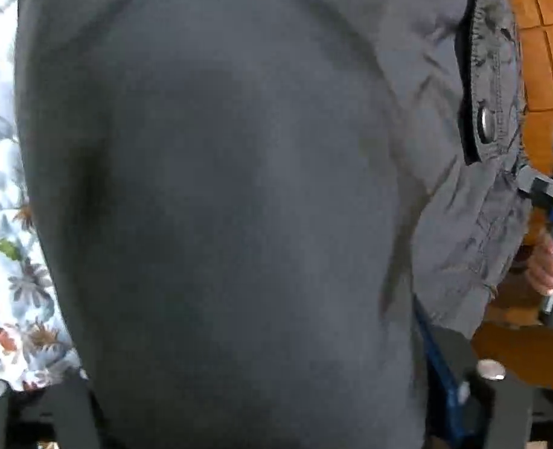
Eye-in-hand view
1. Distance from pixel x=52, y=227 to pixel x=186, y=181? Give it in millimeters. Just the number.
32
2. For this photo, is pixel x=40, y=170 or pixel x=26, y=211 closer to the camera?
pixel x=40, y=170
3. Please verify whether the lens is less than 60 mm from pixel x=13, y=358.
No
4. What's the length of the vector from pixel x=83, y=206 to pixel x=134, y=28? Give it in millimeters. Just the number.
32
